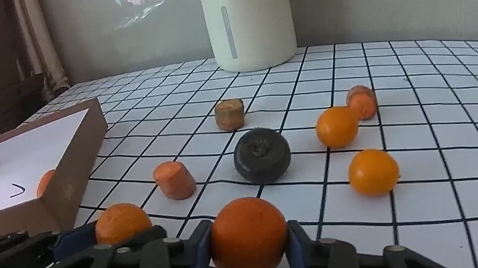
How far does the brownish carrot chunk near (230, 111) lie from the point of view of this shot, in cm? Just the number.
30.7

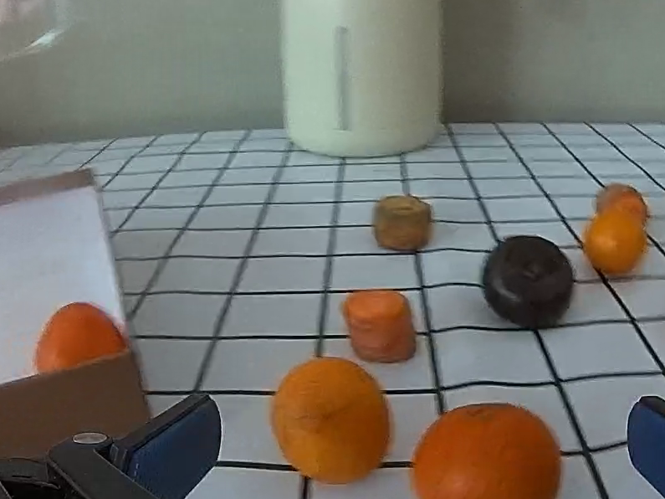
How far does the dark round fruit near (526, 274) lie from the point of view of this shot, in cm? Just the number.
26.8

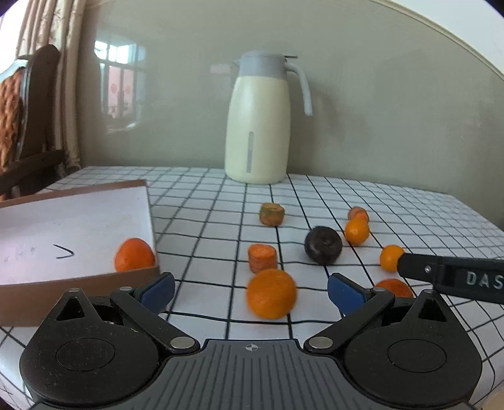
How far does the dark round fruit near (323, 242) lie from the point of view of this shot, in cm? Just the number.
23.6

